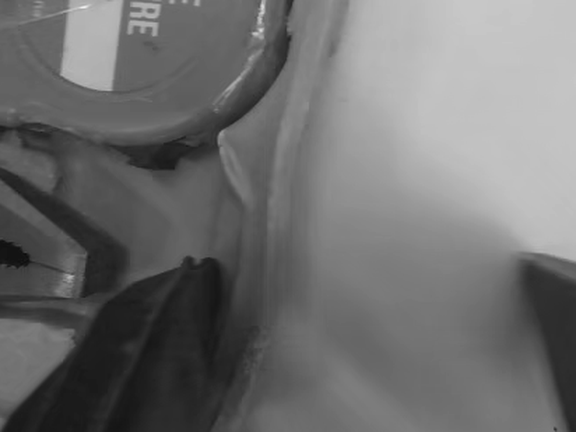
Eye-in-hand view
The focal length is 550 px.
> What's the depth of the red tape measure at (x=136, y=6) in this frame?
The camera is 9.5cm from the red tape measure at (x=136, y=6).
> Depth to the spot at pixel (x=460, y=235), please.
The depth is 10.2cm.
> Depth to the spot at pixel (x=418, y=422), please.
Approximately 10.2cm.
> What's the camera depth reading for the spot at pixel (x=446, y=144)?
It's 10.3cm away.
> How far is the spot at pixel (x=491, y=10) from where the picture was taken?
About 10.3cm.
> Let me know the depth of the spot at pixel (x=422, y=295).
Maybe 10.3cm.
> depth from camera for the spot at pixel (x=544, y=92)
Maybe 10.0cm.
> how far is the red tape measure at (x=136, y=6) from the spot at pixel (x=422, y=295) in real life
Approximately 7.2cm.
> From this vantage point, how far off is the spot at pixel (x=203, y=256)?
Close to 10.6cm.
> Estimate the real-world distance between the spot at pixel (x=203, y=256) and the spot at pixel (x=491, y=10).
Around 7.3cm.
